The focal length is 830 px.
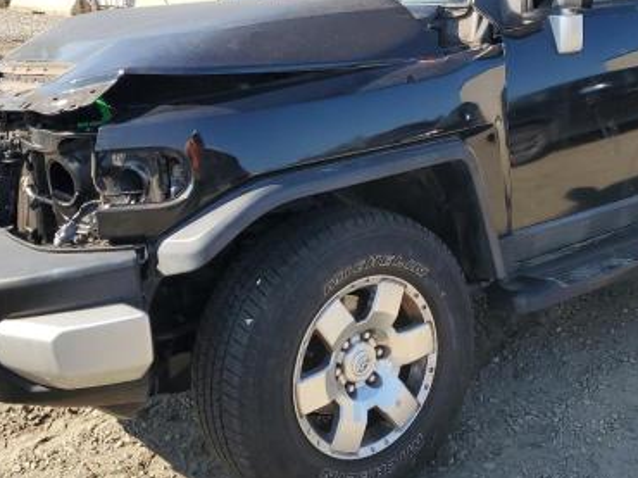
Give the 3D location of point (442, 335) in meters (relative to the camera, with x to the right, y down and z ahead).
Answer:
(0.41, 0.32, 2.74)

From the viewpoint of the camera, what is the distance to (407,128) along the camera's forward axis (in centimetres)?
263

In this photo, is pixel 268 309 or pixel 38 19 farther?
pixel 38 19

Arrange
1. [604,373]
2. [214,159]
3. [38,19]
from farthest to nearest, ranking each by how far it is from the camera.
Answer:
[38,19]
[604,373]
[214,159]

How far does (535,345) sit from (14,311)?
7.65 ft

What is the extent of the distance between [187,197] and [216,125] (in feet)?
0.71

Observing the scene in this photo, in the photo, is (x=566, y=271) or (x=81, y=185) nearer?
(x=81, y=185)

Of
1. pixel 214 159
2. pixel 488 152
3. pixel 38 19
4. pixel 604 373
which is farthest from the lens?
pixel 38 19

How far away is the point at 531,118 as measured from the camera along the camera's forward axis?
9.69ft

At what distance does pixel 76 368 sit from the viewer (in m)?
2.25

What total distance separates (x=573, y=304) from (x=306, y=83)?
2.27 m

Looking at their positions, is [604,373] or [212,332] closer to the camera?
[212,332]

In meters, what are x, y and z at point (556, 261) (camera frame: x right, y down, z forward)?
(0.95, 0.09, 3.25)

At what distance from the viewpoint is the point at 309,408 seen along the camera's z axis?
2.53m

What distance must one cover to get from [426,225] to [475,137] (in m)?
0.39

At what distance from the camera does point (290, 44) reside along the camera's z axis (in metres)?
2.58

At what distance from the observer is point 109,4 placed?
24266 mm

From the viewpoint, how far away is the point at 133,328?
226 cm

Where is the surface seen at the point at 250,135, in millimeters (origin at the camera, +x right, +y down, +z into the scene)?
(-189, -293, 2369)

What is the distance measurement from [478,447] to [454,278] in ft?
2.39

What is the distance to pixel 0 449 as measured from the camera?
323cm

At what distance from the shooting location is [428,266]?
2661 mm

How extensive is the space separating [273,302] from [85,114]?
784 millimetres
